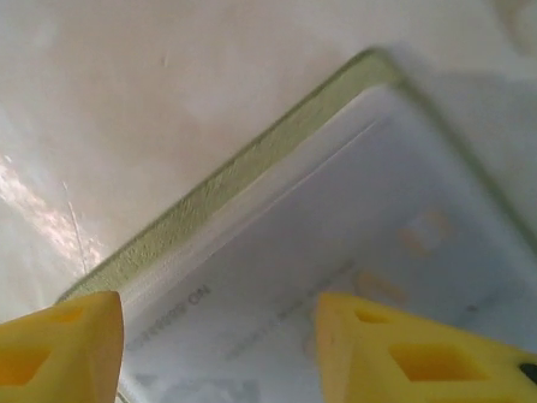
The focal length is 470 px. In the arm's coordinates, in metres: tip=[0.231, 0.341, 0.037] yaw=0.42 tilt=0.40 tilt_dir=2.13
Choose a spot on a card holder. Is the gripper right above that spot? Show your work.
Card holder: at (230, 181)
Where the gripper would land: (224, 283)
Gap right in the picture: about 0.002 m
Gap up in the picture: about 0.023 m
Picture right, in the arm's axes = (cos(yaw), sin(yaw)) = (cos(0.42), sin(0.42)) = (0.913, 0.408)
Picture up, in the arm's axes = (-sin(yaw), cos(yaw)) = (-0.408, 0.913)
Move = gap right * picture right + gap up * picture up = 0.002 * (0.913, 0.408) + 0.023 * (-0.408, 0.913) = (-0.008, 0.022) m
Target = tip + move = (0.231, 0.341) + (-0.008, 0.022) = (0.223, 0.363) m
Length of the move = sqrt((-0.008)^2 + 0.022^2) = 0.023 m
Lined up (within 0.02 m)? 0.023 >= 0.02, so no
